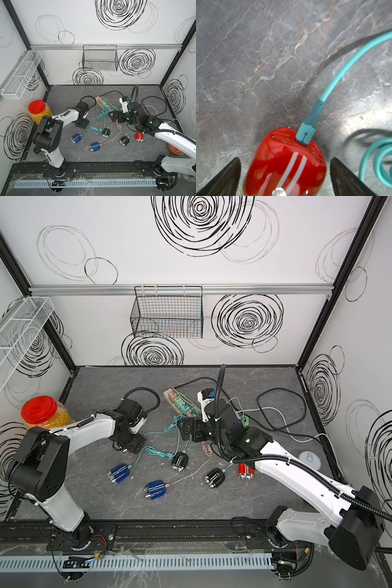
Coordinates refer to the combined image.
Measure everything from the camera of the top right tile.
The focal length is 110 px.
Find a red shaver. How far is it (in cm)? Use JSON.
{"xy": [279, 152], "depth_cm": 7.4}
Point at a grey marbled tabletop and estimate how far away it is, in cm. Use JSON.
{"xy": [215, 68], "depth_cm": 9.5}
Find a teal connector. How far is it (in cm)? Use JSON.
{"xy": [308, 130], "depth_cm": 7.7}
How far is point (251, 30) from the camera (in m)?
0.083
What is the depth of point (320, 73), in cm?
8.3
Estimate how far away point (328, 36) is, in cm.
7.6
